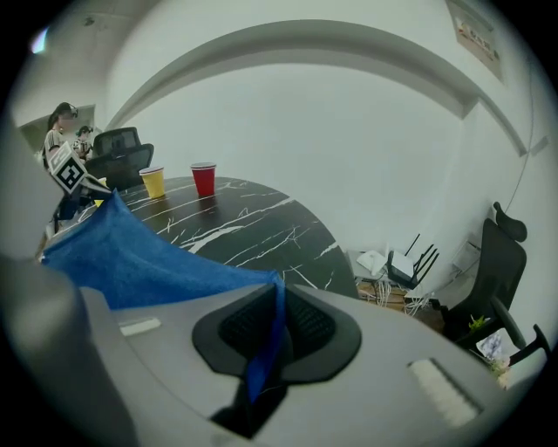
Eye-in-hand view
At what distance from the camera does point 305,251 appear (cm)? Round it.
20cm
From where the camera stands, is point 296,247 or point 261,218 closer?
Point 296,247
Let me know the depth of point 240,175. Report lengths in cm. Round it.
81cm
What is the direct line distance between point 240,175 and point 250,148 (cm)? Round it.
19cm
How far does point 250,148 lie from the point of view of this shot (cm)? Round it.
71cm
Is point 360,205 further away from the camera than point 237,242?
Yes
